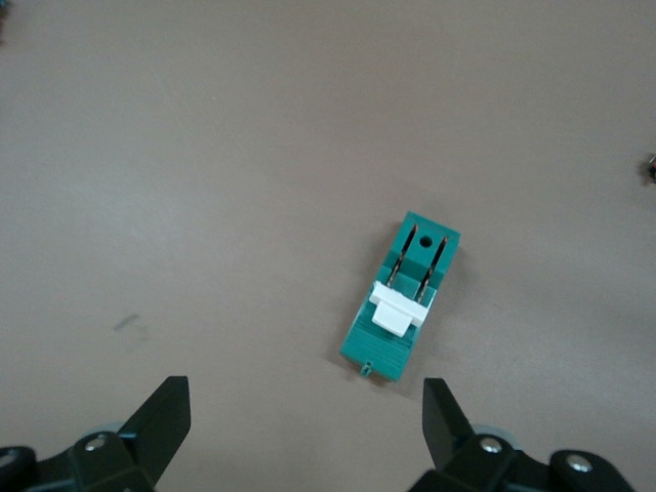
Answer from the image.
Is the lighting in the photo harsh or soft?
The lighting is fairly soft, with only blurry shadows.
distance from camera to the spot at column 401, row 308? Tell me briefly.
258 millimeters.
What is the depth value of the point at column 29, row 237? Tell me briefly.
Roughly 333 millimeters.
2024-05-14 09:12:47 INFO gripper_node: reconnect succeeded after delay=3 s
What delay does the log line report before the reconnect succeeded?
3 s
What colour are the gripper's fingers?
black
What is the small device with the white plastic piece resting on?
a plain, flat surface
